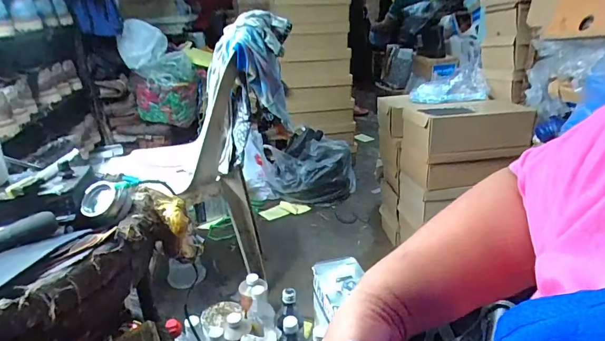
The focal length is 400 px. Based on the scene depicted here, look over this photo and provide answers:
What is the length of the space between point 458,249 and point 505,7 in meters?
1.134

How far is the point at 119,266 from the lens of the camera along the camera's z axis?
429mm

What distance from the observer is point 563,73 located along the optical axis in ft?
3.147

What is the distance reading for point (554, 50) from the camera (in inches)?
42.45

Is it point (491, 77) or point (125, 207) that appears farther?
point (491, 77)

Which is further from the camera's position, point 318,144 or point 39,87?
point 318,144

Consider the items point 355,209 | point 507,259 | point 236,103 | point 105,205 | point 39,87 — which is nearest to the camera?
point 507,259

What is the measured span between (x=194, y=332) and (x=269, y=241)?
61.7 cm

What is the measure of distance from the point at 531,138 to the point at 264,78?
0.766 meters

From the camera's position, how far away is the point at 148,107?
168.9 centimetres

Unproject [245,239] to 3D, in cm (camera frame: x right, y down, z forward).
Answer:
(-15.7, 19.1, 109.7)

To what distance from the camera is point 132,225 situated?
1.539 ft

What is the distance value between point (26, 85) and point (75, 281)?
1.045 m

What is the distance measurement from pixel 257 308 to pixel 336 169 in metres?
0.892

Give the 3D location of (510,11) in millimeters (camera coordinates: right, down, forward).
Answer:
(618, -473, 1176)

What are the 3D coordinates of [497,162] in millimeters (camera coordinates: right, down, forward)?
(551, -22, 1118)

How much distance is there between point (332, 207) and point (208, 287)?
0.643 m

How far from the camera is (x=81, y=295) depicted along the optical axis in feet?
1.264

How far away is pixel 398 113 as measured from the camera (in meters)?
1.247

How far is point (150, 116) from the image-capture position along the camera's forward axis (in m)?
1.709

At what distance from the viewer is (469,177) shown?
1105 millimetres

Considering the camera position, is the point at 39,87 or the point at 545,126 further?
the point at 39,87

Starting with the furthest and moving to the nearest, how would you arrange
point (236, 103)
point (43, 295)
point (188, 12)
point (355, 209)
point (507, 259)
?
point (188, 12) > point (355, 209) > point (236, 103) > point (43, 295) > point (507, 259)
